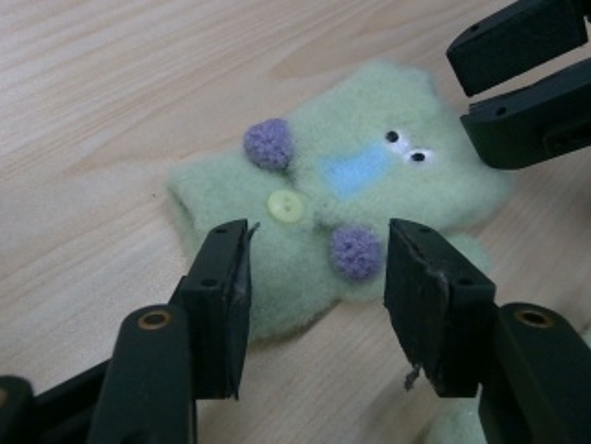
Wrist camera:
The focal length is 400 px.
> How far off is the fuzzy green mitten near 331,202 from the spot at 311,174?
11mm
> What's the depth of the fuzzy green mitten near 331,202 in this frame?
119mm
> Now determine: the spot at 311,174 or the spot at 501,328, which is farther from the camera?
the spot at 311,174
